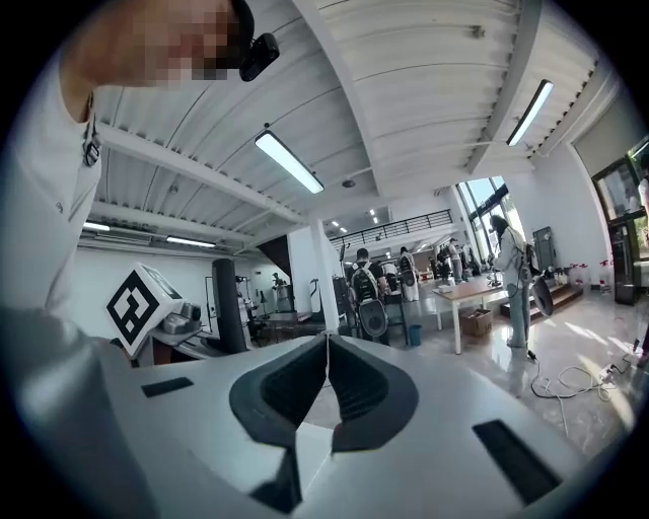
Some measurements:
Distance of pixel <375, 147> from the lens? -> Its depth is about 1.76 m.
For this image, determine the depth of pixel <198, 302>. -> Estimated at 3.53 m.
Give me the depth of pixel <348, 160>. -> That's 1.98 m.
How far from the camera would you say pixel <445, 208> is? -> Roughly 6.63 m.
How far do you reckon pixel <196, 282> is from pixel <375, 147>? -> Straight line: 5.28 m.
